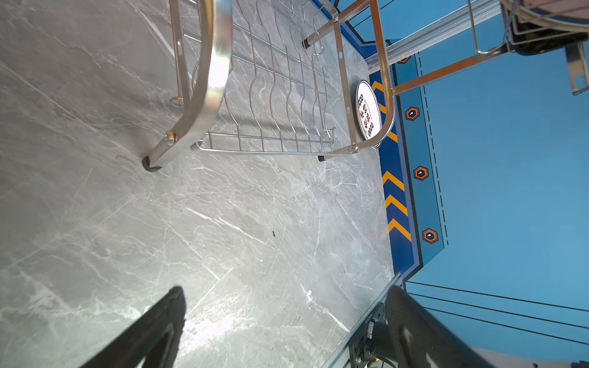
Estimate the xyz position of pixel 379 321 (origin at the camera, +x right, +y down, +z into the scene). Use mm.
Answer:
(223, 319, 499)

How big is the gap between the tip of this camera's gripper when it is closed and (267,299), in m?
0.223

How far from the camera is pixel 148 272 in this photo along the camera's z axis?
0.191 meters

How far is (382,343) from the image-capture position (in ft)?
1.509

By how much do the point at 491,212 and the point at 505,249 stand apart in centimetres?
9.8

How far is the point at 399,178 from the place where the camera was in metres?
0.742

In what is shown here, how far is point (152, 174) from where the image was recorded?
204 mm

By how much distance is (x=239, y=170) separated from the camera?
0.917ft

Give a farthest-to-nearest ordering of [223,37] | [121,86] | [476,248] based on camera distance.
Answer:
[476,248], [121,86], [223,37]

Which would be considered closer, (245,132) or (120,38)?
(120,38)

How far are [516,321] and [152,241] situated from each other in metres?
0.887

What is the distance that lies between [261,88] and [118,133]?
0.207m

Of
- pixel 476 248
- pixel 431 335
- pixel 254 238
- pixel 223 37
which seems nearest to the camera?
pixel 431 335

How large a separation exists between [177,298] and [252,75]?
306mm

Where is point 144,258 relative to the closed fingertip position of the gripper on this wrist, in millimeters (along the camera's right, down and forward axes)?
(-131, 17, 97)

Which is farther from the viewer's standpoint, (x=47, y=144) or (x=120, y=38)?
(x=120, y=38)

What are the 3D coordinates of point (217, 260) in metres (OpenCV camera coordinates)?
(-0.082, 0.087, 0.242)

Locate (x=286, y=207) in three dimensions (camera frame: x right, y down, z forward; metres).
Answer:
(-0.002, 0.041, 0.339)

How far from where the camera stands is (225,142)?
0.269 m

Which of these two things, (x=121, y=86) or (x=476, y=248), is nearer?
(x=121, y=86)

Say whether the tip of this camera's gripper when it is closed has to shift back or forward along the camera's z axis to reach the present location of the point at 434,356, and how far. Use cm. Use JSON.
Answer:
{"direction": "back", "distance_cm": 2.6}

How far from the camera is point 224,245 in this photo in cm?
25.1

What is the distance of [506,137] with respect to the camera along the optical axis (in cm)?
57.6

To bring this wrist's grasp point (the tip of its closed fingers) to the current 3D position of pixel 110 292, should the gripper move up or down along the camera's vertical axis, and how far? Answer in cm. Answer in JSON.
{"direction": "down", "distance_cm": 3.6}

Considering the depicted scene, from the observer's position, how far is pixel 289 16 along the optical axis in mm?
411

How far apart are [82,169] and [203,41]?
0.150 meters

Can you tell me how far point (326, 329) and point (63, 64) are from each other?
18.94 inches
